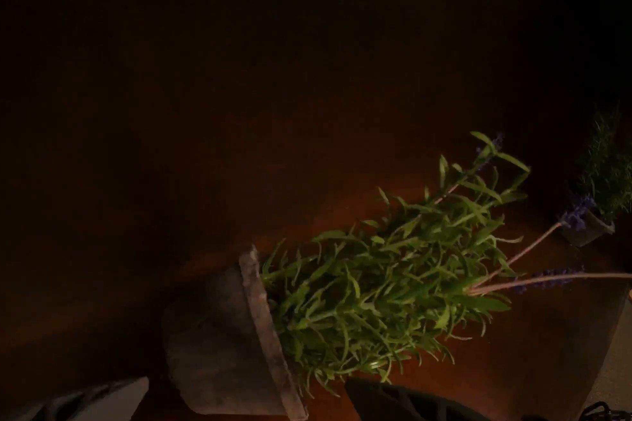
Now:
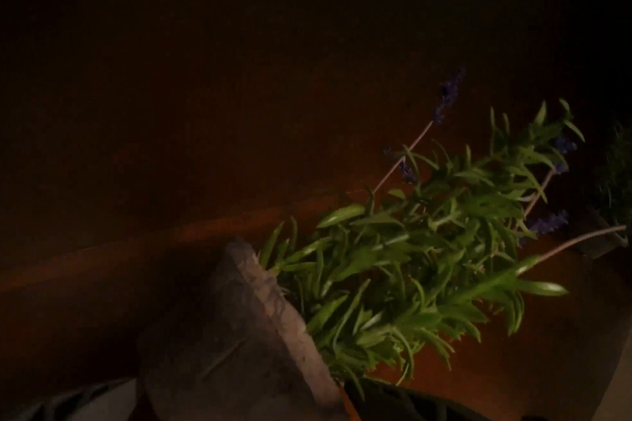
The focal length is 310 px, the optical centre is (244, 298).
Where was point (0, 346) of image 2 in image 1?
[31, 395]
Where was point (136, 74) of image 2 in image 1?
[129, 142]
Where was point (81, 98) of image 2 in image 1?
[80, 170]
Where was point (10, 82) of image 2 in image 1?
[11, 164]
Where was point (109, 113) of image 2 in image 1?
[108, 179]
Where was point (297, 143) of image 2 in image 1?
[283, 176]
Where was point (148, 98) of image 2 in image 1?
[142, 161]
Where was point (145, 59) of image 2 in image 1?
[135, 128]
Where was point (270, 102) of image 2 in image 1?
[254, 147]
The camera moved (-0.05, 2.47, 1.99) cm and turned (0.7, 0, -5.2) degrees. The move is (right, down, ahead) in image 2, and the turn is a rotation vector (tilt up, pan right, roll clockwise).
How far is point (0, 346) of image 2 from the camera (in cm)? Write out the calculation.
Same point in image 1: (31, 395)
Lens distortion: too large to triangulate
Depth ≈ 16.9 cm
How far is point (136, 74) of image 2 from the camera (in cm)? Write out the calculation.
Same point in image 1: (129, 142)
Lens distortion: too large to triangulate
Depth ≈ 14.2 cm
